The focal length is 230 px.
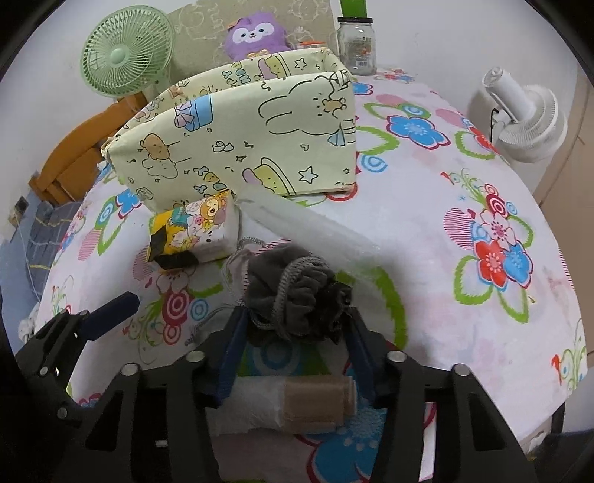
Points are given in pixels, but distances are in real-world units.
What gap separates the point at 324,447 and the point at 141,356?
0.143 meters

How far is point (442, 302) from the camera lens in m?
0.121

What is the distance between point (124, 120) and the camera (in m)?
0.472

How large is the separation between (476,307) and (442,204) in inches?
3.51

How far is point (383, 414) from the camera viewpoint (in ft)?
0.312

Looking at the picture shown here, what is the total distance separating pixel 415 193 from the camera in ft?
0.550

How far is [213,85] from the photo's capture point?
20.5cm

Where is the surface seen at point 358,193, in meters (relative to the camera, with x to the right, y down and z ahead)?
(0.051, -0.050, 0.177)

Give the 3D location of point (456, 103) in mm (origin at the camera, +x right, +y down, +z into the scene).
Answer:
(504, -475, 462)

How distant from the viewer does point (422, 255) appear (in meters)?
0.140

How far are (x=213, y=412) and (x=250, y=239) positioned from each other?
0.121 metres

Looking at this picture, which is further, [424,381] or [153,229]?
[153,229]

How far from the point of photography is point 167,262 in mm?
154

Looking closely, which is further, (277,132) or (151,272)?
(151,272)

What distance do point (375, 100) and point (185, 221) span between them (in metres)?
0.314

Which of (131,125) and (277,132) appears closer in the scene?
(277,132)

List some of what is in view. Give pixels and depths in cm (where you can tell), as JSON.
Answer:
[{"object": "tan band", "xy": [290, 405]}, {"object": "dark grey drawstring pouch", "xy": [297, 294], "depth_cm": 10.4}]

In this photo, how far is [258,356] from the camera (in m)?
0.125
